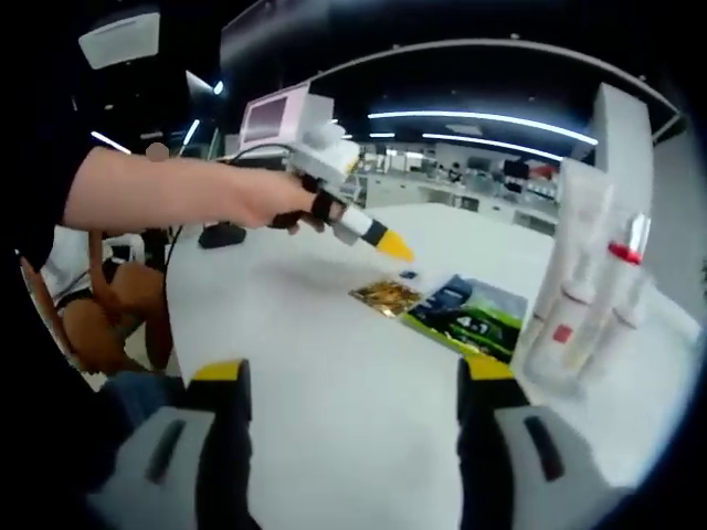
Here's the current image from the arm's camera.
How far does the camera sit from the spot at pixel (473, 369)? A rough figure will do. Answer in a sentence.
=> I'd estimate 91 mm.
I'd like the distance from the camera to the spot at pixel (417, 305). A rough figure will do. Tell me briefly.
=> Approximately 249 mm.
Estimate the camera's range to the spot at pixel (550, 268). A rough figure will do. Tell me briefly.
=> Roughly 157 mm from the viewpoint.
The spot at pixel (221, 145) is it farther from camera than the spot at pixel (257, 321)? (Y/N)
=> Y
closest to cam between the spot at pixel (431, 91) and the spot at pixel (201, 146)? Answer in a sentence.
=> Pretty sure it's the spot at pixel (431, 91).
